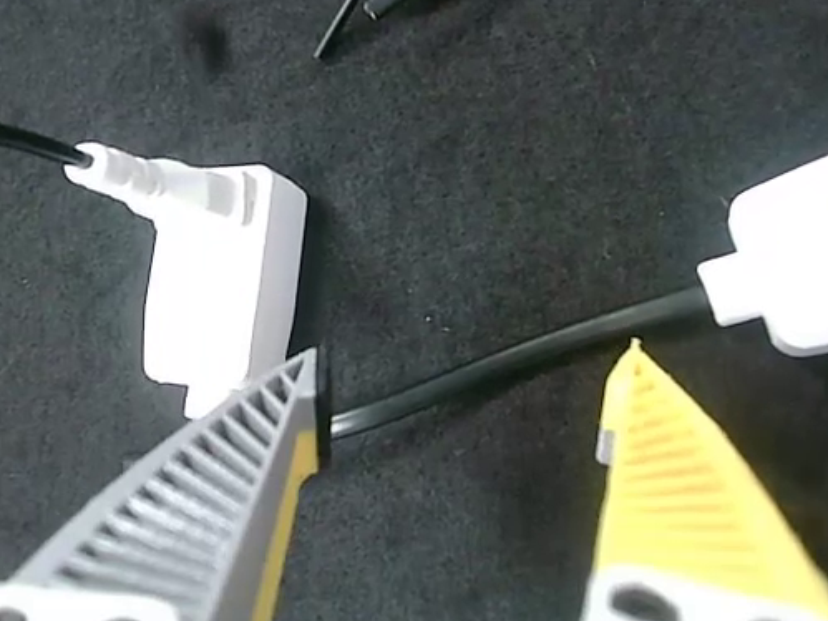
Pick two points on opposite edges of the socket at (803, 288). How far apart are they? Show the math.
Physical size: about 3.1 cm
Opposite edges: (803, 165), (803, 356)
Size in pixels = 356 - 165 = 191 px
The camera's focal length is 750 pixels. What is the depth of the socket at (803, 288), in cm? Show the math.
Distance = focal length * physical size / size in pixels = 750 * 3.1 / 191 = 12.2 cm
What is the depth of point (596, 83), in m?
0.158
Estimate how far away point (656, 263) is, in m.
0.145
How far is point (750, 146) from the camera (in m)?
0.144
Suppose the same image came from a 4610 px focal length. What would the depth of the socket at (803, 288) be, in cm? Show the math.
Distance = focal length * physical size / size in pixels = 4610 * 3.1 / 191 = 74.8 cm
